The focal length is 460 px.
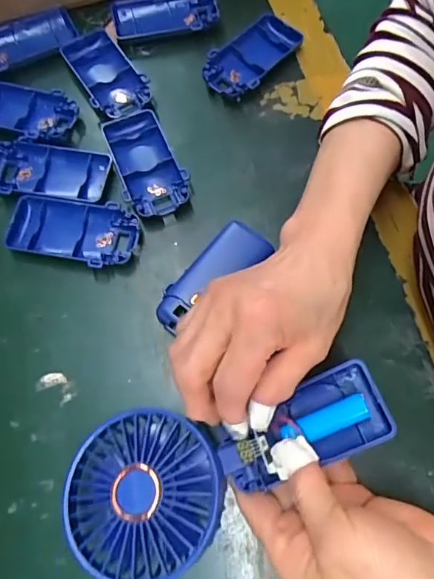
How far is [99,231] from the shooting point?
0.35 m

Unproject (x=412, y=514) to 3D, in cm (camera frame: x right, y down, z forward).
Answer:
(10.0, 11.4, 24.0)

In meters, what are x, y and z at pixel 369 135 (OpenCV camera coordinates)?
(0.096, -0.097, 0.284)

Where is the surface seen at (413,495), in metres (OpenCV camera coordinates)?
(0.122, 0.128, 0.293)

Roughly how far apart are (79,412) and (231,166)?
21.1cm

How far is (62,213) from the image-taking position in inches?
13.85

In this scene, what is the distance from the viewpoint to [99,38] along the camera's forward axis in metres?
0.41

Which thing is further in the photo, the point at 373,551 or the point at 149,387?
the point at 149,387

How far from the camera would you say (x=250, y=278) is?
0.25m

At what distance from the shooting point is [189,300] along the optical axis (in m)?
0.32

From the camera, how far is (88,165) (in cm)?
36.7

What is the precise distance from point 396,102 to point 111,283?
0.23 metres

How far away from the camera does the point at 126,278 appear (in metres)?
0.35

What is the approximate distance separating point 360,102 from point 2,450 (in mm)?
321

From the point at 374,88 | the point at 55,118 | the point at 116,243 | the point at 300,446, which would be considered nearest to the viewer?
the point at 300,446

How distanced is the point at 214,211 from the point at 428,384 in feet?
0.65

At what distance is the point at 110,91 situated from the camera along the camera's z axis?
39.2cm

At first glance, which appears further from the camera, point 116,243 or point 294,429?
point 116,243

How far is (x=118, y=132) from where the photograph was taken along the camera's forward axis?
1.222 ft

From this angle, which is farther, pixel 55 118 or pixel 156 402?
pixel 55 118

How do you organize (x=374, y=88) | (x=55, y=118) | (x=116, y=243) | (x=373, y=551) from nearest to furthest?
(x=373, y=551), (x=374, y=88), (x=116, y=243), (x=55, y=118)

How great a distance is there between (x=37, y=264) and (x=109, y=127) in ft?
0.40

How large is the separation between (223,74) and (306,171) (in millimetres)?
117
